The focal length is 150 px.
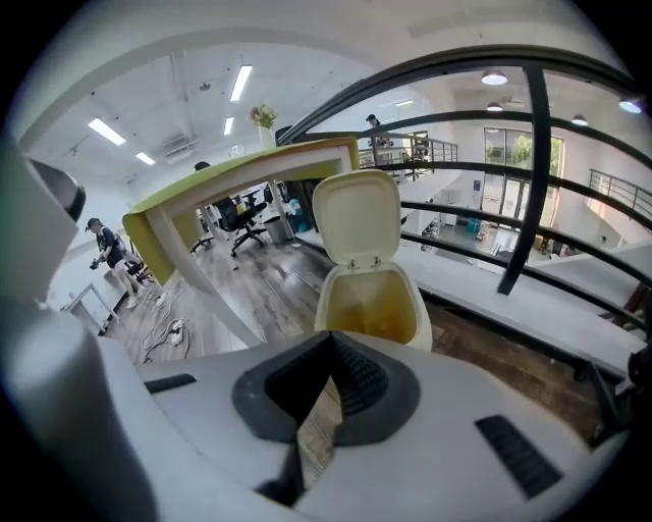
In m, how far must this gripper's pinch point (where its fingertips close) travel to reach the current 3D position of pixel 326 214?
0.271

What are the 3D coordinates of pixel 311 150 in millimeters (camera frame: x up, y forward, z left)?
(380, 482, 66)

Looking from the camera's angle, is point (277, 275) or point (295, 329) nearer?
point (295, 329)

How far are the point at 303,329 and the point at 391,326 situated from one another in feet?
1.451

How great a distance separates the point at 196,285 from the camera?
1.327 feet

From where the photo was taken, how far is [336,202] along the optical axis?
12.42 inches

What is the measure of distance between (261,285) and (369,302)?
3.056 feet

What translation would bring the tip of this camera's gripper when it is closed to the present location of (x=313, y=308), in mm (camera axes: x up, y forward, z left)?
(-239, 733, 87)

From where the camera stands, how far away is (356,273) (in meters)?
0.412

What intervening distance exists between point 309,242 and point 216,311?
104.0 centimetres

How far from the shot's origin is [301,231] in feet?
5.389

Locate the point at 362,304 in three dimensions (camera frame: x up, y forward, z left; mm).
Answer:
(-162, 503, -110)

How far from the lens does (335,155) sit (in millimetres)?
564

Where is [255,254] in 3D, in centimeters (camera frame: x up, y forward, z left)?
(2.9, 168.9, 87.3)

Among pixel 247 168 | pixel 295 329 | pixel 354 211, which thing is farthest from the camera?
pixel 295 329

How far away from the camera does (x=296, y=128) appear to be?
2.964 feet

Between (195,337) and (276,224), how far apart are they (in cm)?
133.9

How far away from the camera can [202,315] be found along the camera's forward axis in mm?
968

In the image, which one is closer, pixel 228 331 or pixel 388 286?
pixel 388 286

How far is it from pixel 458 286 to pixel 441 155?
4.933 m

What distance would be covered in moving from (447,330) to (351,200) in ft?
2.163

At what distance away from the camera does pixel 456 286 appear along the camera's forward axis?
583 millimetres

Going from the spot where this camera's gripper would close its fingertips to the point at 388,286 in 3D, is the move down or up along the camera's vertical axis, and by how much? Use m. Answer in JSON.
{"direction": "down", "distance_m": 0.034}

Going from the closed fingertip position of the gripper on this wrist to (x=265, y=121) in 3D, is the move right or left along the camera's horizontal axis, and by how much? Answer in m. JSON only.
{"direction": "left", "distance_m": 0.308}

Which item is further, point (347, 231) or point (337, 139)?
point (337, 139)

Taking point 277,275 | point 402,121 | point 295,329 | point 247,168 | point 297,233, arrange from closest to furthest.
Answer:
point 247,168
point 402,121
point 295,329
point 277,275
point 297,233

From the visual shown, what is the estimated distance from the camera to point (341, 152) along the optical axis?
0.570 m
